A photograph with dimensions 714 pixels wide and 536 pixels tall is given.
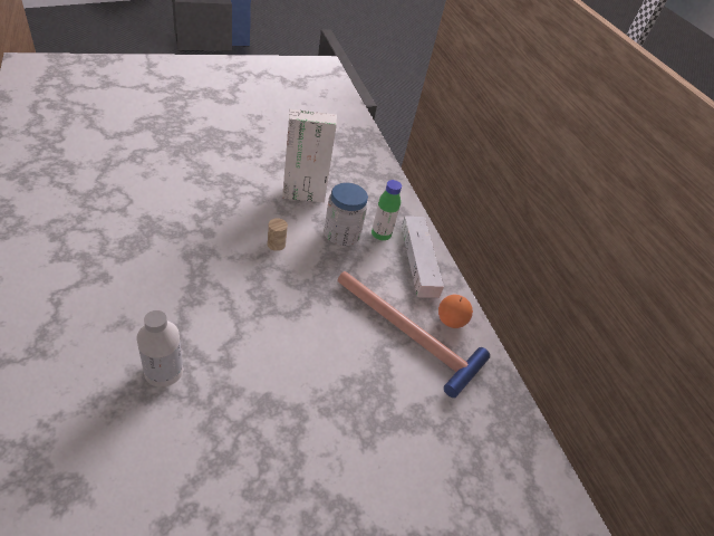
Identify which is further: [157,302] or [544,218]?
[544,218]

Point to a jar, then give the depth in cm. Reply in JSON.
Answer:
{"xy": [346, 213], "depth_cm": 104.9}

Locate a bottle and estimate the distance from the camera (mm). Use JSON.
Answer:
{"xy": [160, 350], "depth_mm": 774}

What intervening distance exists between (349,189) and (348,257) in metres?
0.135

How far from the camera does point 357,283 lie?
1019 mm

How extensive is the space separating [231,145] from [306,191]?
250mm

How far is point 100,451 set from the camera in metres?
0.758

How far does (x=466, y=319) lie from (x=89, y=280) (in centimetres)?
66.7

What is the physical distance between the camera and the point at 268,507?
29.28 inches

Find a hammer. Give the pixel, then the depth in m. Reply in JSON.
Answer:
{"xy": [422, 337], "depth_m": 0.958}

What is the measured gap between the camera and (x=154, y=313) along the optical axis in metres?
0.770

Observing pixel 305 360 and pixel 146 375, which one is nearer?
pixel 146 375

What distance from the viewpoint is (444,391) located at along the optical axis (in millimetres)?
912

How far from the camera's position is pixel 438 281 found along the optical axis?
3.423 feet

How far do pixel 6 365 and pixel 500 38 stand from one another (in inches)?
52.37

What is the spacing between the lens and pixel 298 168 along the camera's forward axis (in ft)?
3.709

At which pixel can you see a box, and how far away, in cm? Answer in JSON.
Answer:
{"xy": [422, 257], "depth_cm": 108.3}

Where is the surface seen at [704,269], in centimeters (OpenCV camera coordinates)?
(61.4, 0.3, 96.8)

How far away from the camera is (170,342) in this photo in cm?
78.1

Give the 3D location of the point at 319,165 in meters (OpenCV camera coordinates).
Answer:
(-0.077, -0.210, 1.129)

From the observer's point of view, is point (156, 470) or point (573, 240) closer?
point (156, 470)
